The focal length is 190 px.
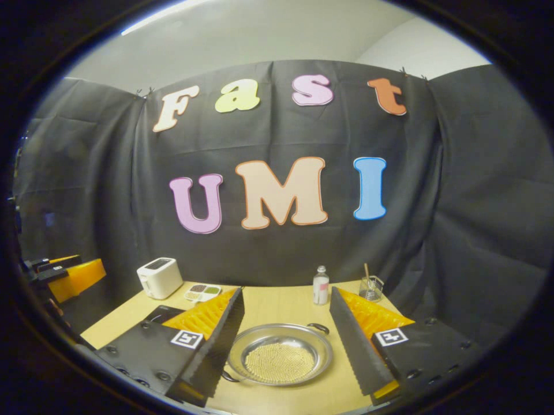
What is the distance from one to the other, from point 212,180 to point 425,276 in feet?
4.074

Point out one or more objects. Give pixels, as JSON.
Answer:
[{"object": "pot", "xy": [279, 353]}]

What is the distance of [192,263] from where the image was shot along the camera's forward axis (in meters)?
0.850

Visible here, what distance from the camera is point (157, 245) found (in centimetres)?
86.0

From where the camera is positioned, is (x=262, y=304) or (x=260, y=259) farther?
(x=260, y=259)

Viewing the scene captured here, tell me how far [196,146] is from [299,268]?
2.743 ft

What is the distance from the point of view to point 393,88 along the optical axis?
0.709 m

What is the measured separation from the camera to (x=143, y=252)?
2.811 ft

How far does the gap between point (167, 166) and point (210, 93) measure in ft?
1.664

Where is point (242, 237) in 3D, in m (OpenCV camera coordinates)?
(-0.158, 0.153, 0.825)

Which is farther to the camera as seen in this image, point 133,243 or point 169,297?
point 133,243

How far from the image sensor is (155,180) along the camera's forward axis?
84.0 centimetres

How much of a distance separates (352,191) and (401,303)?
2.641 feet

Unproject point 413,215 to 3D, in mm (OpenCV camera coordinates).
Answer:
(689, 44, 751)

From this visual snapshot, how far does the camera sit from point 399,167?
0.753m

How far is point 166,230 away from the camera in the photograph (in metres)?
0.850

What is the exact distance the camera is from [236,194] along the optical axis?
812 mm
